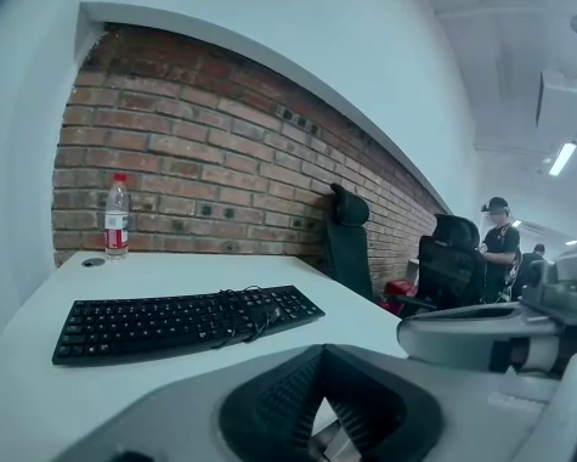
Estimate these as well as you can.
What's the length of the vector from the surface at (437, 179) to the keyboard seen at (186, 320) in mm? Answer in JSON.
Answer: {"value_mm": 1806}
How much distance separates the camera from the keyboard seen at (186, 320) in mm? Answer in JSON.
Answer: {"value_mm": 245}
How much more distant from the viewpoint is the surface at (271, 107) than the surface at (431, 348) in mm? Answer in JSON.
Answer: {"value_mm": 562}
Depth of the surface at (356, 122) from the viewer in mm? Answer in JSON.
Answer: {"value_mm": 760}
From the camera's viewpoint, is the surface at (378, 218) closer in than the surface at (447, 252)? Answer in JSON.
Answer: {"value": false}
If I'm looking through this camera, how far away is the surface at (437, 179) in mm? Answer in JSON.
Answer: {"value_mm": 1237}
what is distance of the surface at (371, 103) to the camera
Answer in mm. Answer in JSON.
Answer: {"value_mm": 678}
